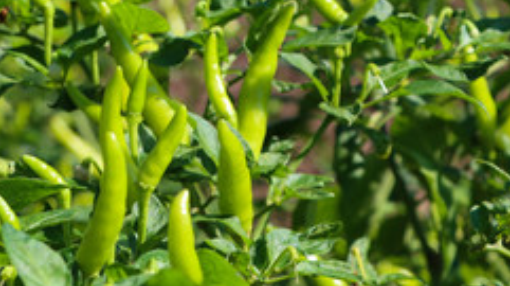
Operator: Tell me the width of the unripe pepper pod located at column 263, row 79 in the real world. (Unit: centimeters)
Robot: 1.1 centimeters
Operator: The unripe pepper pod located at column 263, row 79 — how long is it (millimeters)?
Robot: 58 millimeters
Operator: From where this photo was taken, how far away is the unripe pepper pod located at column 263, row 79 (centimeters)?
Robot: 62.9 centimeters
